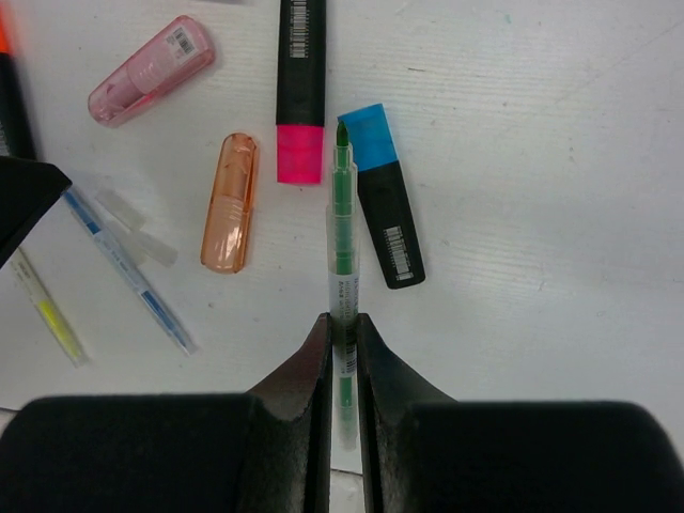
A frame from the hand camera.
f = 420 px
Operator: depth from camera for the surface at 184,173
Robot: Depth: 0.261 metres.
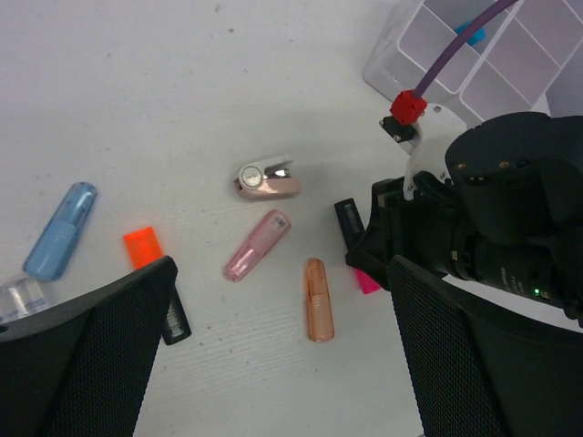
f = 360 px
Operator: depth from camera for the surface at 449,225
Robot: Depth: 0.260 metres.
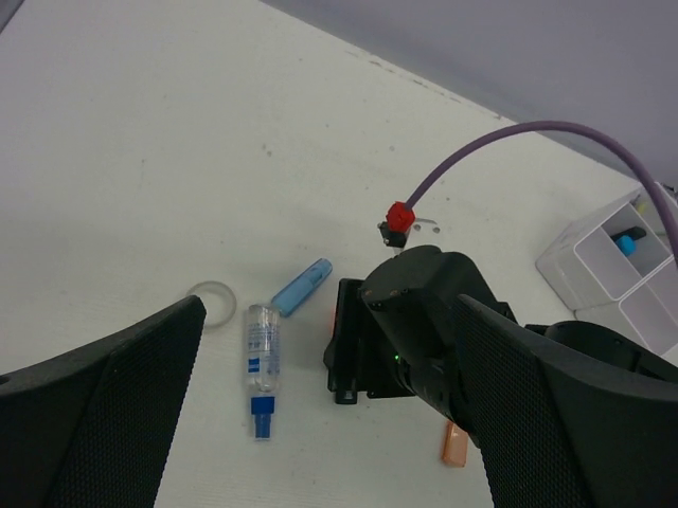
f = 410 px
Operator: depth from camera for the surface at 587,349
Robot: Depth: 0.215 metres.
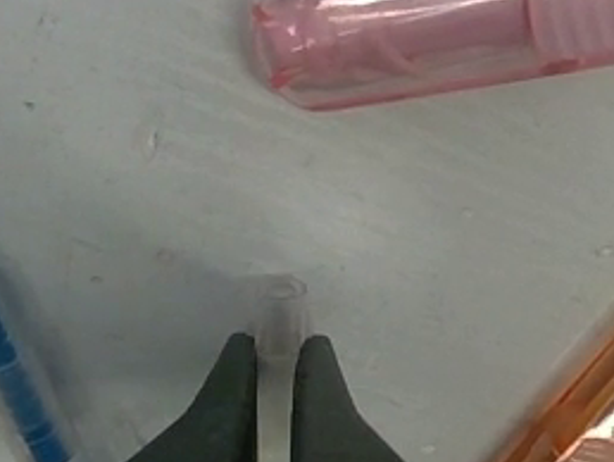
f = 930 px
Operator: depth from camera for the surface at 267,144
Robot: Depth: 0.139 metres.
